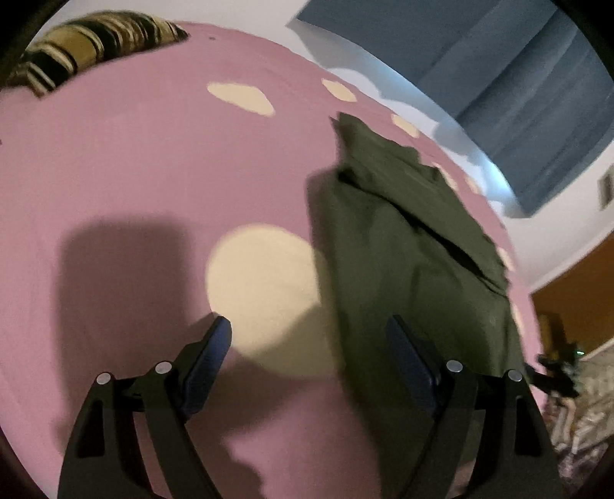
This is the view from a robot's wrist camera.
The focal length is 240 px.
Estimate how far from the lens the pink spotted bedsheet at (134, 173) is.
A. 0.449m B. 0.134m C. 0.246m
B. 0.134m

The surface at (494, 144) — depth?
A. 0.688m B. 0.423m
A. 0.688m

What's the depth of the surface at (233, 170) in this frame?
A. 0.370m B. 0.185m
B. 0.185m

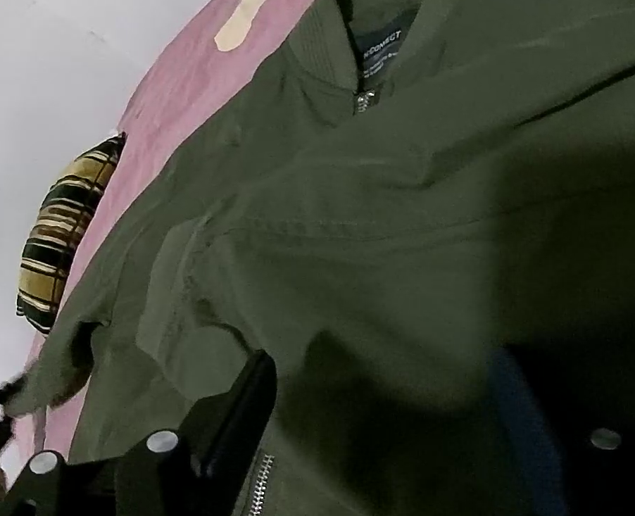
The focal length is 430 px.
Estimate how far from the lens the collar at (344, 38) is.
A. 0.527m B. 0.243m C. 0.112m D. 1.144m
B. 0.243m

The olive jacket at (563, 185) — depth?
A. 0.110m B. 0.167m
A. 0.110m

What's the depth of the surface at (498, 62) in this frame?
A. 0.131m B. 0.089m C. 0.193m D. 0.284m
A. 0.131m

